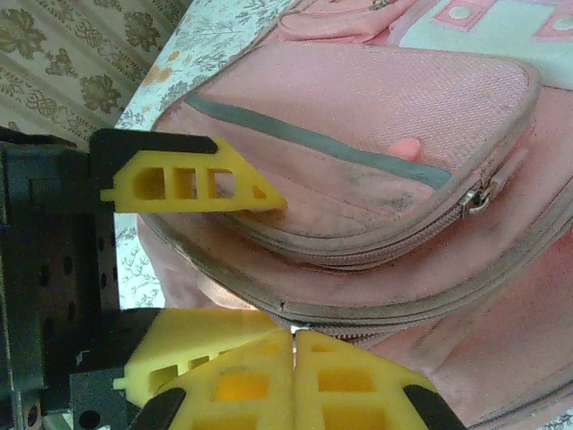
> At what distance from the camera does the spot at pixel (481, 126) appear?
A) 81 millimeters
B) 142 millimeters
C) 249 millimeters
B
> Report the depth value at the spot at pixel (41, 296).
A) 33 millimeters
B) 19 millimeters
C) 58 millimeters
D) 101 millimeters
D
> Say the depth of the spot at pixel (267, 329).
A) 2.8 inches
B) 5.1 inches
B
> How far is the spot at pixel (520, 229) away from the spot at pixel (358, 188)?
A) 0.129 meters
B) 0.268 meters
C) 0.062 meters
C
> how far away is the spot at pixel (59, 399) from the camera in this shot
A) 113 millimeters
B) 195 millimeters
A
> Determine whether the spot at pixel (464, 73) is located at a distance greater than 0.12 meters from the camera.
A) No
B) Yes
B
